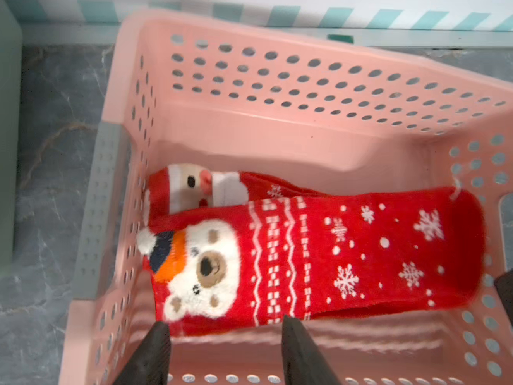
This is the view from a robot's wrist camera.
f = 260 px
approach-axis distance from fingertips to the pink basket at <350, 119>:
0.166m
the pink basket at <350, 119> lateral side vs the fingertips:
Right
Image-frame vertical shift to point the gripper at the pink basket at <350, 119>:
Up
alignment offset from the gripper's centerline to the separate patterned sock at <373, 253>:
Right by 0.115m, down by 0.042m
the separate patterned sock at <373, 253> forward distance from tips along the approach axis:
0.096m
